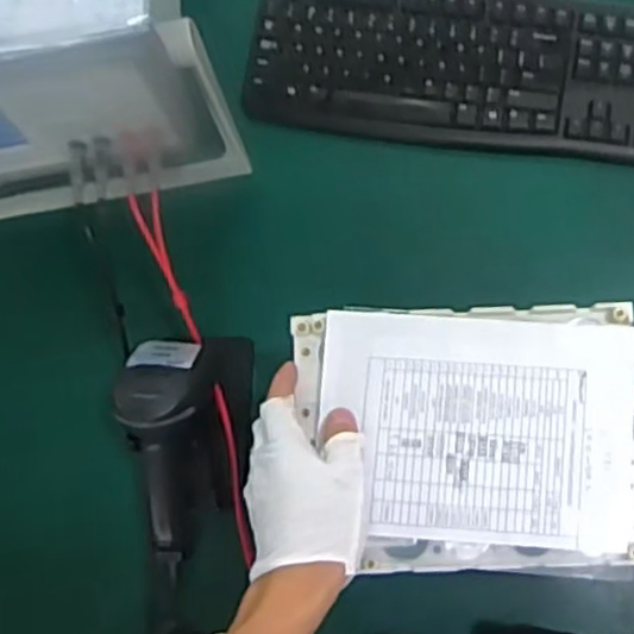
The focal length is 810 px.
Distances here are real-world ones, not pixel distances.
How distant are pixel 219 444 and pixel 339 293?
0.176 meters

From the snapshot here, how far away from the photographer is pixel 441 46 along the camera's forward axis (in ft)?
2.434

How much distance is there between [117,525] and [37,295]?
0.221 m

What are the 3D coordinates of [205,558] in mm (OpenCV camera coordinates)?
(-89, 208, 710)

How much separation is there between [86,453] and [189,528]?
0.516ft

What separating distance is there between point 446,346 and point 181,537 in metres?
0.288

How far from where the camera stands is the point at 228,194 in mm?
761

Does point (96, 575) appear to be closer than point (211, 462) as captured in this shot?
No

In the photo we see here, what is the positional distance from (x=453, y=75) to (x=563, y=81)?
0.099 metres

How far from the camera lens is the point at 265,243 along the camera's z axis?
0.766m

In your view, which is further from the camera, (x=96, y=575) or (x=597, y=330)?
(x=96, y=575)

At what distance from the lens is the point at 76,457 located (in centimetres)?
79.5

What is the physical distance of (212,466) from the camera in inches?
27.25

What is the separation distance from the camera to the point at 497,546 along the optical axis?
1.710 feet

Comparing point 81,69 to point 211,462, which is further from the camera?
point 211,462

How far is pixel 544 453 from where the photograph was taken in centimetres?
50.8

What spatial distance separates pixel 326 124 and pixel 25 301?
1.040ft

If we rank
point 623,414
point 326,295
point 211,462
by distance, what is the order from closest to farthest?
1. point 623,414
2. point 211,462
3. point 326,295

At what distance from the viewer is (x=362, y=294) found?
76.0 centimetres

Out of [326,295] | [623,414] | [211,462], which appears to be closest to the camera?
[623,414]

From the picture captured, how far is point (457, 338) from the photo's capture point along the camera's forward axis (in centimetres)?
53.8

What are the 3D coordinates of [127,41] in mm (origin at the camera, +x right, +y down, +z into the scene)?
(-119, -183, 598)

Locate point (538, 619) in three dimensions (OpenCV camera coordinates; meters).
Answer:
(0.187, 0.257, 0.646)
